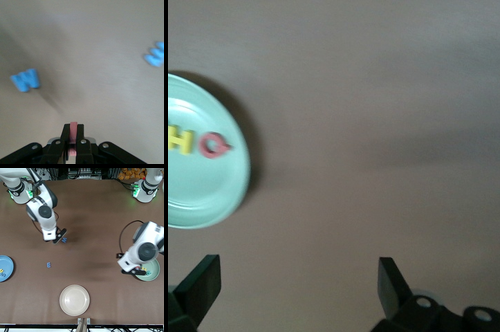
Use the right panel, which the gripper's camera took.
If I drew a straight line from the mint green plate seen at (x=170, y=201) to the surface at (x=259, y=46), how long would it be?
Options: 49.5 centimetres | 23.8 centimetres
23.8 centimetres
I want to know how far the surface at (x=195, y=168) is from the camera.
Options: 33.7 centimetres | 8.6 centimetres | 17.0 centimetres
33.7 centimetres
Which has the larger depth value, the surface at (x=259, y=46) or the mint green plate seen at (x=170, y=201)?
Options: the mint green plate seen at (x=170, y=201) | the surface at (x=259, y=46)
the mint green plate seen at (x=170, y=201)
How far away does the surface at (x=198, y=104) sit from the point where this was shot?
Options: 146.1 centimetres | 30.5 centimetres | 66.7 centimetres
30.5 centimetres
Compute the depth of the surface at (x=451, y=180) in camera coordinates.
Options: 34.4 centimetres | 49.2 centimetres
34.4 centimetres
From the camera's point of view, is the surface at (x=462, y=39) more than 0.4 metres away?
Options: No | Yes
No
